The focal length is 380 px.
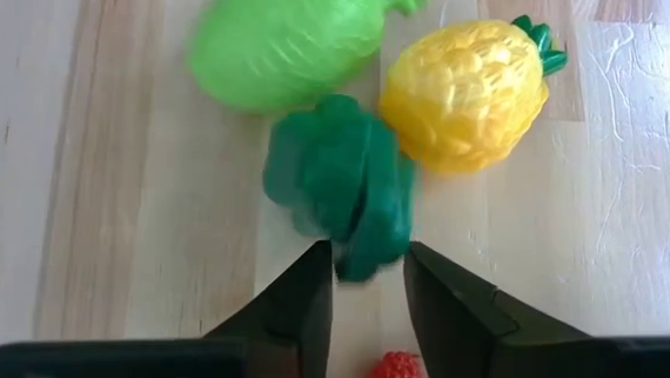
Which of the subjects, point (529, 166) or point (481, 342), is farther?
point (529, 166)

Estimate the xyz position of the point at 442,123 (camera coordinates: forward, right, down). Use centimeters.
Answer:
(11.5, 3.2, -2.0)

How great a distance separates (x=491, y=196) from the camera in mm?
150

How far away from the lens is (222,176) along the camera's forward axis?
0.480 ft

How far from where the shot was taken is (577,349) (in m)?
0.043

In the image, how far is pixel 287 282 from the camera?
0.258 ft

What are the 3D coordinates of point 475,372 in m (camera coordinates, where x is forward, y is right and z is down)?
(0.068, 0.025, 0.033)

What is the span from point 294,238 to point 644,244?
13.8cm

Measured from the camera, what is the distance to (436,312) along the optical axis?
0.085 metres

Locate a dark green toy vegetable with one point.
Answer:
[346, 196]

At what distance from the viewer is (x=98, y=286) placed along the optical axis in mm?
136

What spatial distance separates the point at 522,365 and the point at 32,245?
0.159 metres

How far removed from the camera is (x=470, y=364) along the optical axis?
0.228 feet

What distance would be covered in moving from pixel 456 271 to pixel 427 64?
6.4 cm

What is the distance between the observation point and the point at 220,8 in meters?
0.117

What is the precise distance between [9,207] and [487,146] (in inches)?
6.63

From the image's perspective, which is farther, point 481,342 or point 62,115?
point 62,115
